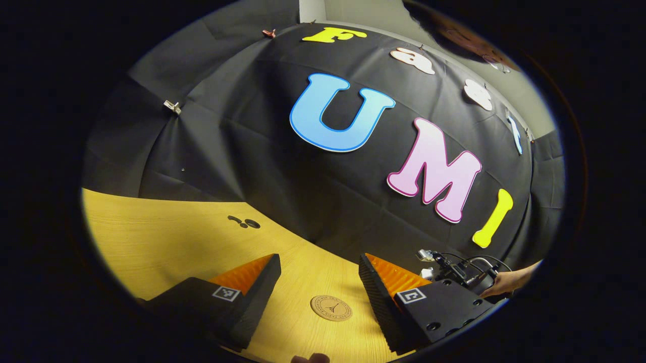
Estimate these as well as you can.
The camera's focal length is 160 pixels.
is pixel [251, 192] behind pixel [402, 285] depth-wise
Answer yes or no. Yes
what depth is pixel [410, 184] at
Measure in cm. 47.4 centimeters or so.
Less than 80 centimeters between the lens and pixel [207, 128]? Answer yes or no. Yes
